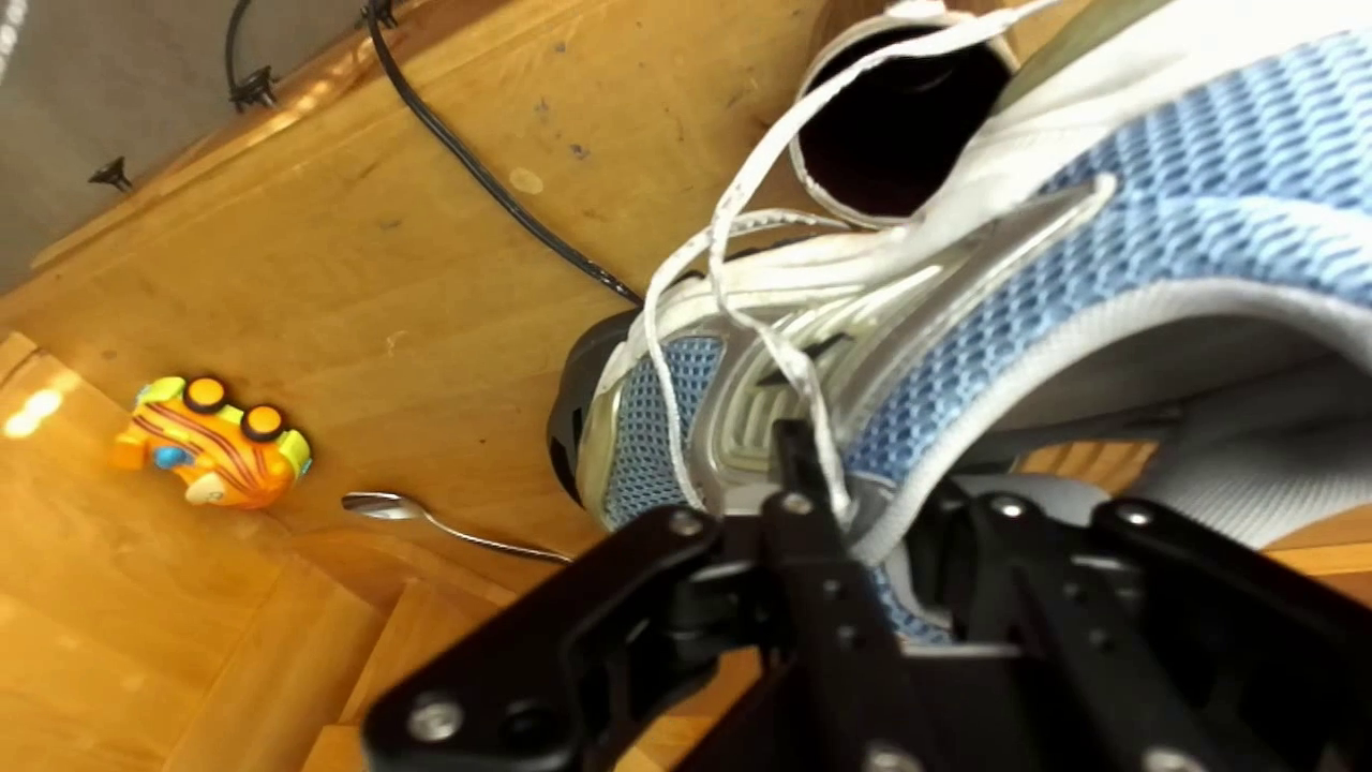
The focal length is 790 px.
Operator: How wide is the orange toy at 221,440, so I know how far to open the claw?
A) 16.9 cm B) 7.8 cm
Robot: B)
